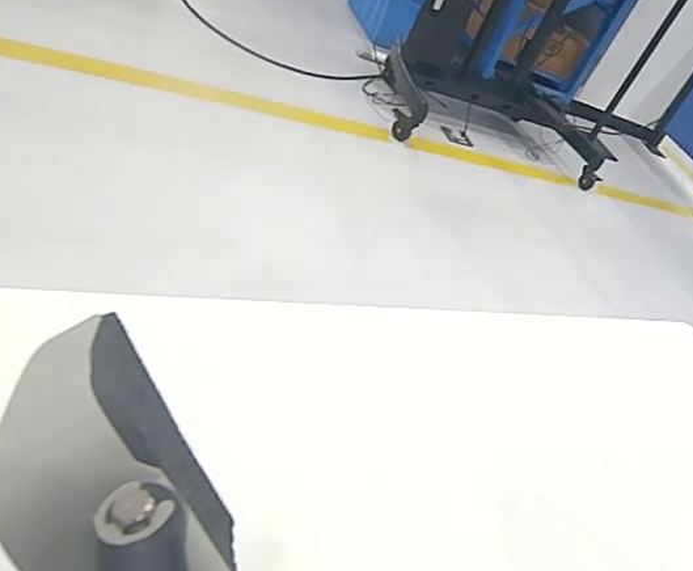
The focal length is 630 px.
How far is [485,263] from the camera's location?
6.321 ft

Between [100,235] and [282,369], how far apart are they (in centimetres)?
105.9

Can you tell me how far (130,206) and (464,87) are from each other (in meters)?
1.473

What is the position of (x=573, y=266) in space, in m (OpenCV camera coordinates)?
(0.795, -0.073, 2.141)

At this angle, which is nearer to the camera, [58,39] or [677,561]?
[677,561]

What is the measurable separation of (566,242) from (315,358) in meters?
1.944

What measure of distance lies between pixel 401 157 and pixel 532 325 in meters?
1.639

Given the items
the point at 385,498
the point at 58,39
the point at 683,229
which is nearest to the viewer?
the point at 385,498

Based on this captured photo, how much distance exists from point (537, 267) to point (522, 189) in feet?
1.768

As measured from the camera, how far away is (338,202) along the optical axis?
187.0 cm

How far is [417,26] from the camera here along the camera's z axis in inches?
94.17

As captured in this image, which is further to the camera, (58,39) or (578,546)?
(58,39)

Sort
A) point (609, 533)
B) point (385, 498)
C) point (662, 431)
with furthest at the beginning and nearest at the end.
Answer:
point (662, 431), point (609, 533), point (385, 498)

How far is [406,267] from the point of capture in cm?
174.7

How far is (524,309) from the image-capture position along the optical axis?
182.1 centimetres

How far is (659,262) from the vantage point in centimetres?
245.9

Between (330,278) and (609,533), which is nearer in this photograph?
(609,533)

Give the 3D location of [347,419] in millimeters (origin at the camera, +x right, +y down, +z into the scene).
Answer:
(1, 101, 479)

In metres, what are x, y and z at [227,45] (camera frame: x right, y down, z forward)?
(-0.398, -0.825, 2.355)

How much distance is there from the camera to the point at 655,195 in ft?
10.017

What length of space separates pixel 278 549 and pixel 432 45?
7.635 feet

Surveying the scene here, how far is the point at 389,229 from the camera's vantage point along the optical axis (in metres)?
1.856

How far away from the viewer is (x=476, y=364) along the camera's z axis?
579 millimetres
